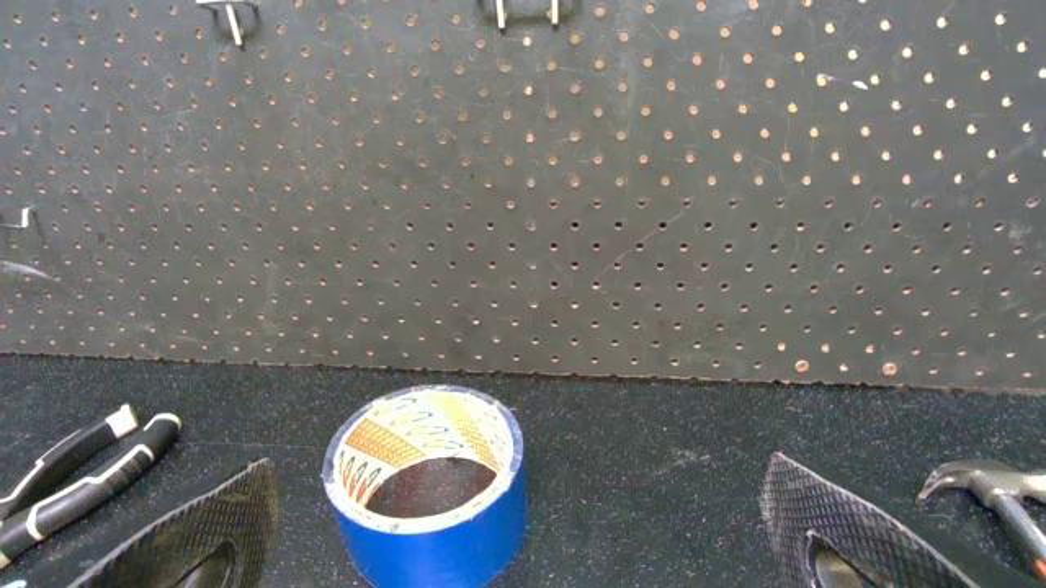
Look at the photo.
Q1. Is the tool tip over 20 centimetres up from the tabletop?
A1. Nope

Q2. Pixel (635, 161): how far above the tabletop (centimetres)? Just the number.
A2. 14.2

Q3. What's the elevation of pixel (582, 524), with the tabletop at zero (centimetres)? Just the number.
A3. 0.0

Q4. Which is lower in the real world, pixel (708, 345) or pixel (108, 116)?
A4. pixel (708, 345)

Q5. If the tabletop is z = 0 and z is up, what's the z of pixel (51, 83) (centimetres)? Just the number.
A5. 19.7

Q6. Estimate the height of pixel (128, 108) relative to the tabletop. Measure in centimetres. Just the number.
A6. 18.1

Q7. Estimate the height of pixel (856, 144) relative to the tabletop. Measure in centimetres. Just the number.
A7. 14.9

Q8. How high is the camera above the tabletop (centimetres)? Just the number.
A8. 23.1

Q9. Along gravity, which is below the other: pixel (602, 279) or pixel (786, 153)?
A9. pixel (602, 279)

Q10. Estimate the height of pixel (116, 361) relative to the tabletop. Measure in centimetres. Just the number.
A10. 0.0

